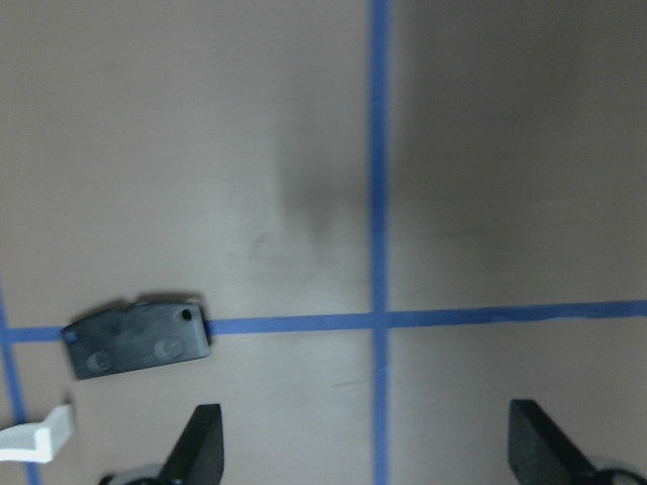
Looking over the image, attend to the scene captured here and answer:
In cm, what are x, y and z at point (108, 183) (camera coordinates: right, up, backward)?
(-12.6, 3.5, -27.2)

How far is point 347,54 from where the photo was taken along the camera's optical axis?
0.25 metres

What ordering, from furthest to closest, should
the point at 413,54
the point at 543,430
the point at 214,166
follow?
the point at 214,166, the point at 413,54, the point at 543,430

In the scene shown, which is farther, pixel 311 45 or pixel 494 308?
pixel 494 308

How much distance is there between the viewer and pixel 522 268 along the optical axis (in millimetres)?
268

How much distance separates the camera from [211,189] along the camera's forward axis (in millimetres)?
269

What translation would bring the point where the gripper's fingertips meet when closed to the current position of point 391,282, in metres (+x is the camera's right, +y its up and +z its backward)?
(0.026, 0.035, -0.115)

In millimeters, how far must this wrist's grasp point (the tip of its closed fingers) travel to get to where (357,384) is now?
137

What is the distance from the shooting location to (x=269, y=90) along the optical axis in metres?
0.25

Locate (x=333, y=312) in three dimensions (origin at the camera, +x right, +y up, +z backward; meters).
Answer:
(0.004, -0.041, -0.282)

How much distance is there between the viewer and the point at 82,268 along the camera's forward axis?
286 mm

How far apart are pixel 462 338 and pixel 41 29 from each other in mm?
294

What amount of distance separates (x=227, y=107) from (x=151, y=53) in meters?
0.05

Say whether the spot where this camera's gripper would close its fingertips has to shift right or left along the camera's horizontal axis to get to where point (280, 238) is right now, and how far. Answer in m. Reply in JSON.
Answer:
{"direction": "left", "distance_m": 0.039}

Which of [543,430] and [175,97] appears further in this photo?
[175,97]

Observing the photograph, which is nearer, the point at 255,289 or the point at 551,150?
the point at 551,150

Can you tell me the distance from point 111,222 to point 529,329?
0.836ft

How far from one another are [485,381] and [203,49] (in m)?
0.25

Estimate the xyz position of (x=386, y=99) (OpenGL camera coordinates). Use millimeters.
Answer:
(32, 77, -250)

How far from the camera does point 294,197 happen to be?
26.7cm

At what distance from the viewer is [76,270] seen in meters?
0.29

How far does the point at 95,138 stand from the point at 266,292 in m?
0.13

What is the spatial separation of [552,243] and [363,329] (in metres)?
0.12

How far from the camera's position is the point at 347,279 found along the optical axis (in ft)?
0.91

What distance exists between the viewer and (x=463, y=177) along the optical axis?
25.7 centimetres

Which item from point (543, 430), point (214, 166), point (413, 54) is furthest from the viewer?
point (214, 166)

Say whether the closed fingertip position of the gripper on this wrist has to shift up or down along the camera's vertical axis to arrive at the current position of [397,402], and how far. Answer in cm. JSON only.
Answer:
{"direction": "down", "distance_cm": 4.2}
